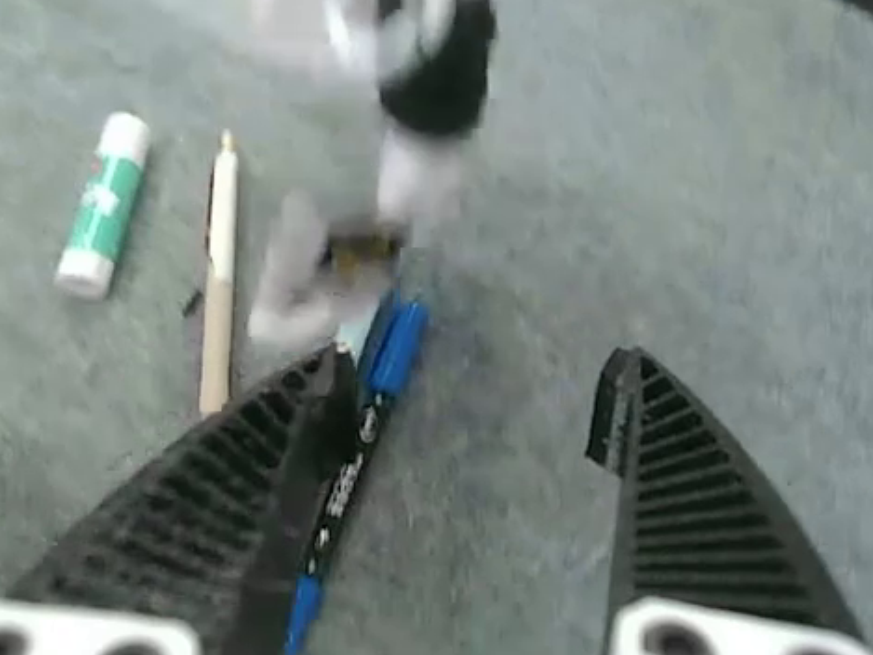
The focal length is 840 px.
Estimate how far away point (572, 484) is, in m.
0.33
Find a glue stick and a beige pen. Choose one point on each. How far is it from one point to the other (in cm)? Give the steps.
Glue stick: pixel (105, 209), depth ≈ 35.4 cm
Beige pen: pixel (220, 224), depth ≈ 36.2 cm
Gap across the image ≈ 4.6 cm
Depth gap = 36.2 − 35.4 = 0.8 cm
Distance = √(gap across the image² + depth gap²) = √(4.6² + 0.8²) = 4.7 cm
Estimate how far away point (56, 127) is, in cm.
39.0
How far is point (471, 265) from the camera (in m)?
0.38
